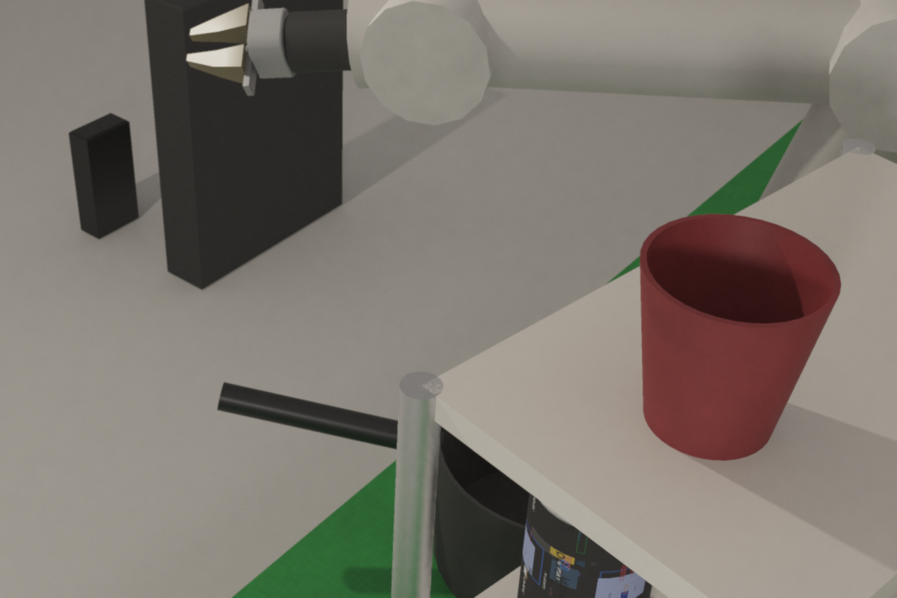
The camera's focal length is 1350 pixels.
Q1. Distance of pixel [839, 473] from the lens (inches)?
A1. 24.2

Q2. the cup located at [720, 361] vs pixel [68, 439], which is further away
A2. pixel [68, 439]

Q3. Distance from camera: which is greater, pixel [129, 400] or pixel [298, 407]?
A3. pixel [129, 400]

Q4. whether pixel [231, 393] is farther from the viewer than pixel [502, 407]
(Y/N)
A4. Y

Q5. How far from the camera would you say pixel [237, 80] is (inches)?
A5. 44.3

